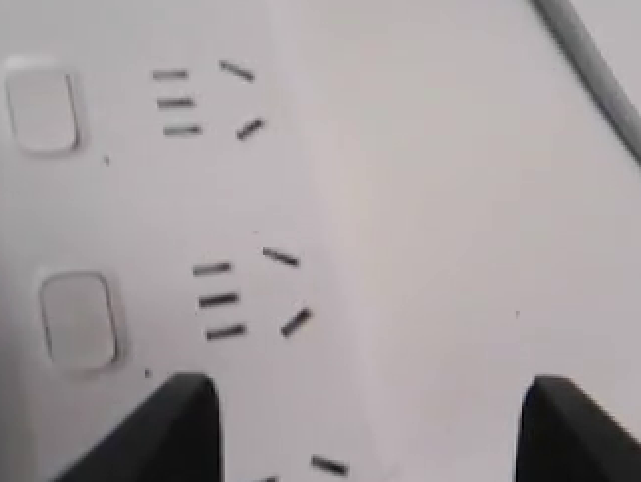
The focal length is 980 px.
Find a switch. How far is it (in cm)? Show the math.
Pixel: (74, 297)
Edge pixels: (71, 273), (87, 371)
Apparent size = √((87 − 71)² + (371 − 273)²) = 99 px
True size ≈ 1.8 cm
Depth = focal length × true size / apparent size = 980 × 1.8 / 99 = 17.8 cm
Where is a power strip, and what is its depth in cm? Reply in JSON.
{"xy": [142, 232], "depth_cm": 18.6}
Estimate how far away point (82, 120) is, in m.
0.19
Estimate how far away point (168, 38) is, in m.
0.20
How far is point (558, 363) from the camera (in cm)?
24.9
